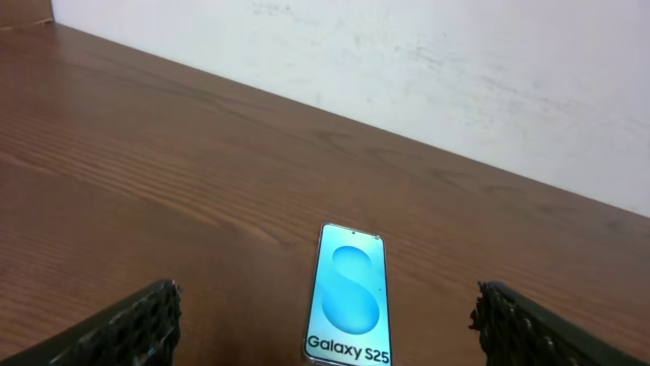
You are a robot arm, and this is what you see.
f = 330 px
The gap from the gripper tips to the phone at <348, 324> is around 18.6 centimetres.
